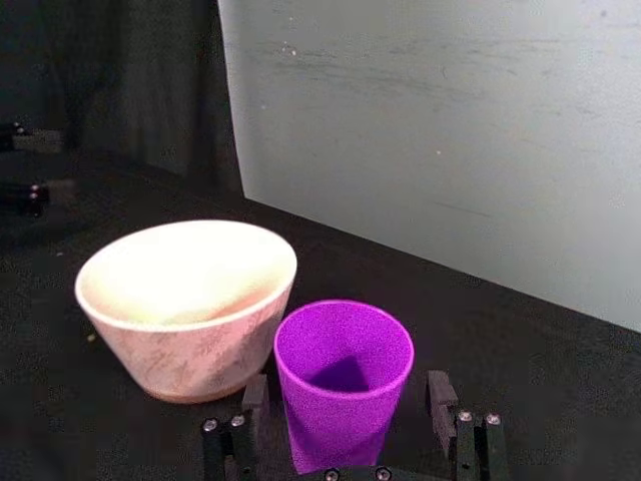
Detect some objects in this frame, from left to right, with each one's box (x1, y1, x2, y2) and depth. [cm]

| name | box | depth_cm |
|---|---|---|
| white bowl | [75, 220, 296, 403] | 31.2 |
| purple cup | [274, 300, 414, 474] | 22.0 |

